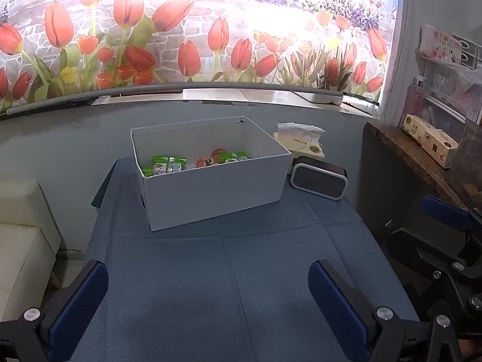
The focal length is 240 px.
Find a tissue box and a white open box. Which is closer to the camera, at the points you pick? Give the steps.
Tissue box: pixel (302, 143), depth ≈ 58.1 cm
White open box: pixel (215, 190), depth ≈ 43.5 cm
Comparison: 43.5 < 58.1
Closer: white open box
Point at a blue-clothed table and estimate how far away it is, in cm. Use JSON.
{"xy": [226, 293], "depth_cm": 34.4}
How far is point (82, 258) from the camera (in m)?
1.024
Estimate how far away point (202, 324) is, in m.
0.302
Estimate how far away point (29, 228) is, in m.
0.729
